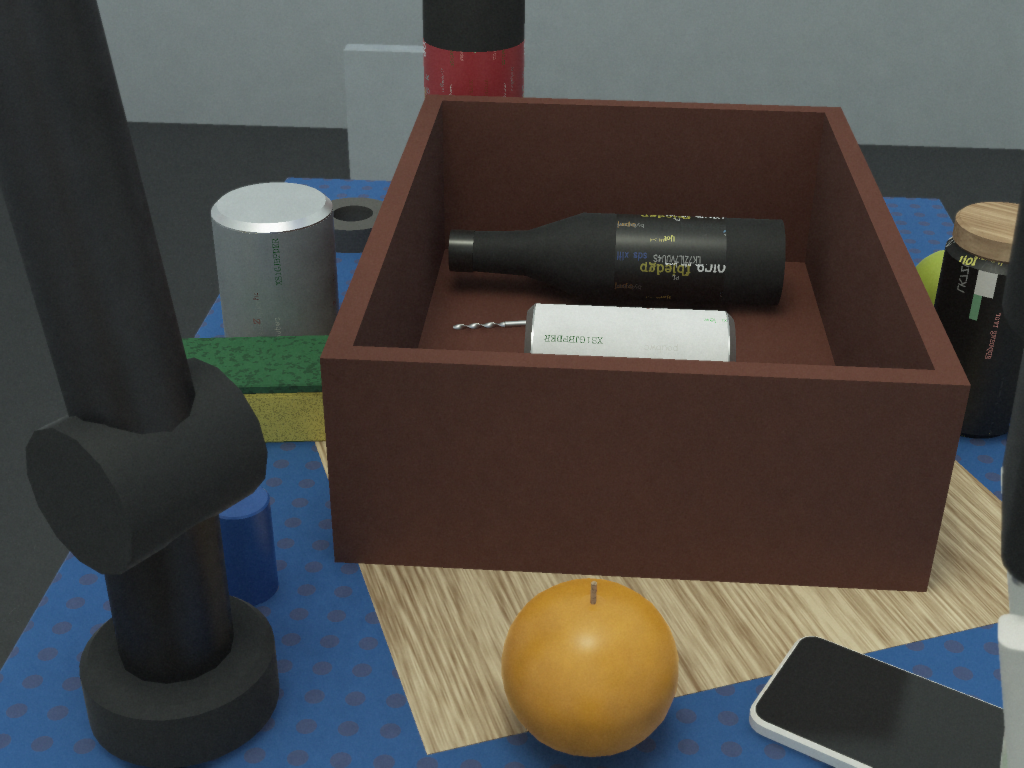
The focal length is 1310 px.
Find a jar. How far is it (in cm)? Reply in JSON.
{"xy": [981, 314], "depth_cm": 74.0}
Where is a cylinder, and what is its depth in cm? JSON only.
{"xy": [250, 548], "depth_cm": 62.6}
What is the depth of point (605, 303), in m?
0.927
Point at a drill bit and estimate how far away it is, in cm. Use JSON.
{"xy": [491, 325], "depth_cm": 89.1}
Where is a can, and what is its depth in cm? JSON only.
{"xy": [276, 260], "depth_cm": 78.4}
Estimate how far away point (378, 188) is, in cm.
112.1
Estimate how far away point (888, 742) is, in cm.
55.7
